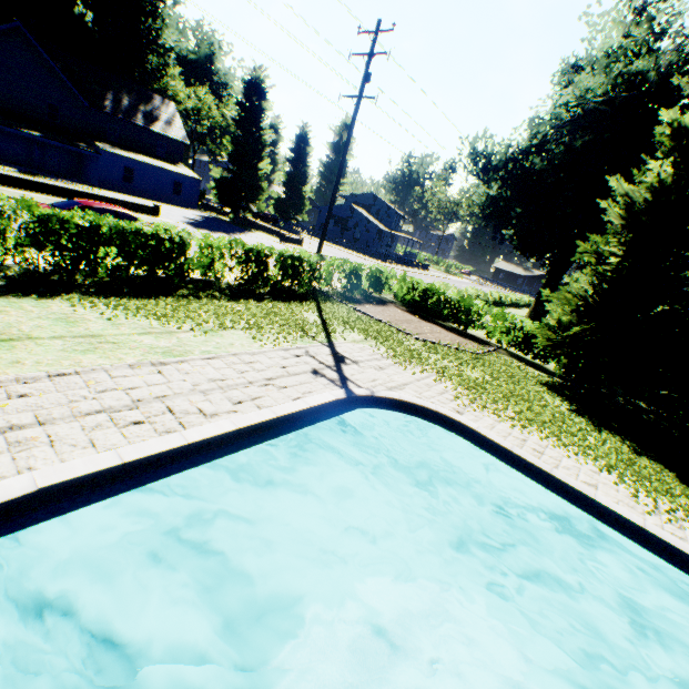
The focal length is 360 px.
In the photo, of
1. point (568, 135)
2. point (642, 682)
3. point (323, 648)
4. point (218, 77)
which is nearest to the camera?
point (323, 648)

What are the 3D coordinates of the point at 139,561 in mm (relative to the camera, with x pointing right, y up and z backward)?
(-3123, -3311, -5454)

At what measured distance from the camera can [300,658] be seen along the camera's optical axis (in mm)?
5628

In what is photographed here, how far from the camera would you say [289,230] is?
55.6 m

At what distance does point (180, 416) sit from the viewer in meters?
5.69

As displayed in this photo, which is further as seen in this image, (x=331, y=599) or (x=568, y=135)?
(x=568, y=135)

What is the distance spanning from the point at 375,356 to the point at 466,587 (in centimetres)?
623

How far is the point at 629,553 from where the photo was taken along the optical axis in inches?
262

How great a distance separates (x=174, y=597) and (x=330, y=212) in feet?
53.5

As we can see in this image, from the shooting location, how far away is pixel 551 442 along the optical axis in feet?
29.3

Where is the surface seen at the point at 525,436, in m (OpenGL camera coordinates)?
(4.50, -2.28, -8.76)

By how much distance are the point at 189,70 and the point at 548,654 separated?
295 feet

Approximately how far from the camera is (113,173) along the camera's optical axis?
3536cm

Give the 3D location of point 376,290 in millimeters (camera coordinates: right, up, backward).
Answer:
(1910, 3207, -20847)

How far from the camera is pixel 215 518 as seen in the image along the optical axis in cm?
640

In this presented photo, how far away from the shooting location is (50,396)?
207 inches

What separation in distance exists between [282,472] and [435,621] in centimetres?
404

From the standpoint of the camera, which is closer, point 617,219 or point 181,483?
point 181,483

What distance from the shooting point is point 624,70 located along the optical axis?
2294 cm

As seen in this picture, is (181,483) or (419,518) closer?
(181,483)

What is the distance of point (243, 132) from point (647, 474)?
43.7 metres

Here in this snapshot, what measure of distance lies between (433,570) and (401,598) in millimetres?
1165

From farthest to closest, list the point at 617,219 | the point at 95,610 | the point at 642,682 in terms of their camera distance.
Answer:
the point at 617,219, the point at 642,682, the point at 95,610
